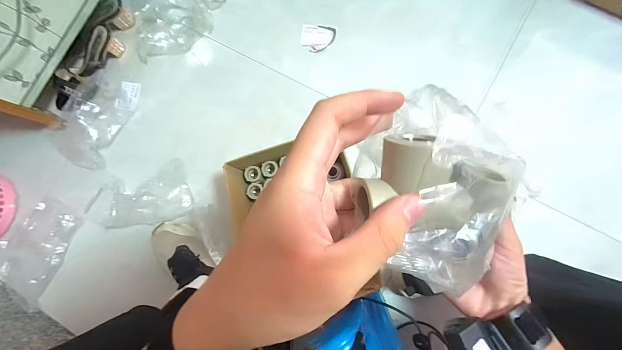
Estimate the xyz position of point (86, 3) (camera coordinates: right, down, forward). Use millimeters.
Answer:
(-490, -375, 639)

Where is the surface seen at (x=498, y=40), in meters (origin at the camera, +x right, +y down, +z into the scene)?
(0.424, -0.304, 0.652)

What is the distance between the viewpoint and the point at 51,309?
675 millimetres

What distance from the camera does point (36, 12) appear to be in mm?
564

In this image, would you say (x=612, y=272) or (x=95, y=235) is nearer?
(x=612, y=272)

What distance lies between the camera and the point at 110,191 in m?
0.682

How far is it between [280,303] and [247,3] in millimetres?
770

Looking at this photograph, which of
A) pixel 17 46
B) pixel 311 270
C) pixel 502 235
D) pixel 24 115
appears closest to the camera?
pixel 311 270

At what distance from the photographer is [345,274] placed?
0.434ft

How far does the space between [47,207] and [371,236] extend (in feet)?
2.826

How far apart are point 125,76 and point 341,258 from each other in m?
0.834

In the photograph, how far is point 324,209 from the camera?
0.175 metres

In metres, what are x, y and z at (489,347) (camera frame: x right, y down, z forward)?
(0.154, 0.150, 0.248)

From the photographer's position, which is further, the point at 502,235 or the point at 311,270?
the point at 502,235

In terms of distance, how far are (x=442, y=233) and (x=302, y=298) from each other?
0.357 ft

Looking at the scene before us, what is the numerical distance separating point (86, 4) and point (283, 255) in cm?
81.0

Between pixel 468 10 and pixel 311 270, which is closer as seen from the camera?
pixel 311 270

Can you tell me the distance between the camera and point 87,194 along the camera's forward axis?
69.3 cm

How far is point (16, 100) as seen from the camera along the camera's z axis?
1.990 feet

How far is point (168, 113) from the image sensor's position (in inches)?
27.70

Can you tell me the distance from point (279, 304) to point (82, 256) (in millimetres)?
780

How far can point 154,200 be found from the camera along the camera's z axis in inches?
26.86

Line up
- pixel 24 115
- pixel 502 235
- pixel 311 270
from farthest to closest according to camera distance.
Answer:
pixel 24 115 → pixel 502 235 → pixel 311 270
